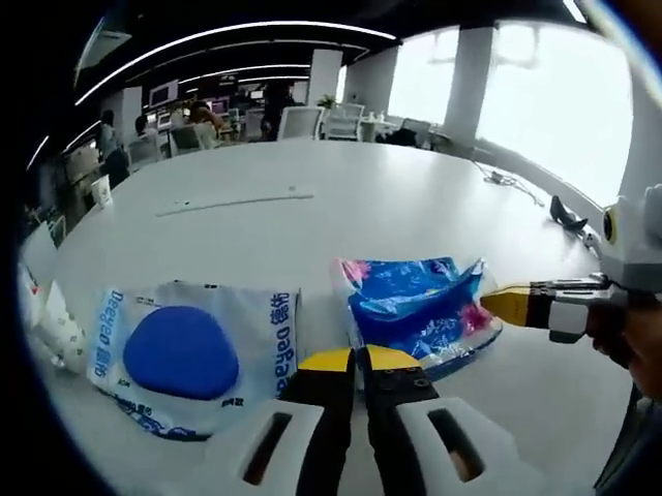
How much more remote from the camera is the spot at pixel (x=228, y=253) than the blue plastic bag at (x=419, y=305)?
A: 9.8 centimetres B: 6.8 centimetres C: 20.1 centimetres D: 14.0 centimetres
B
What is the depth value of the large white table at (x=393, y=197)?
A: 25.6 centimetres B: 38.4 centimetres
B
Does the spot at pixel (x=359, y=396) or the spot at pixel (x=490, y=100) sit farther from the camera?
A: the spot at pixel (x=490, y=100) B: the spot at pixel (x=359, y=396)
A
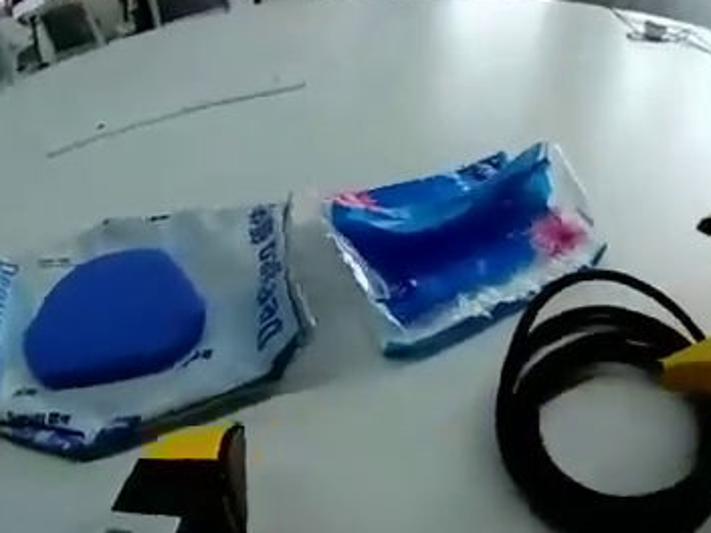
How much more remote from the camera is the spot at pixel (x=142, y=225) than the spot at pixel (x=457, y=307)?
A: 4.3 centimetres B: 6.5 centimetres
A
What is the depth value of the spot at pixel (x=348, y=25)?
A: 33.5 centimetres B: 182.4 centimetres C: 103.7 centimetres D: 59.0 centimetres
D
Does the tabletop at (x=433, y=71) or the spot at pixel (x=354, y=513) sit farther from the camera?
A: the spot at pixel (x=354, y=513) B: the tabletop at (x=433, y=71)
B
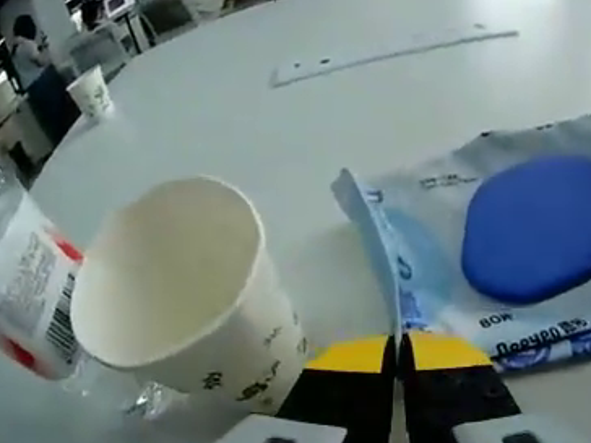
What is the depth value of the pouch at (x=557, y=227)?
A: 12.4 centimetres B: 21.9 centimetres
A
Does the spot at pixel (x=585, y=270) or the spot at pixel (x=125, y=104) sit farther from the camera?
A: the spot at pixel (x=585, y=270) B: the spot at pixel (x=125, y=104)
B
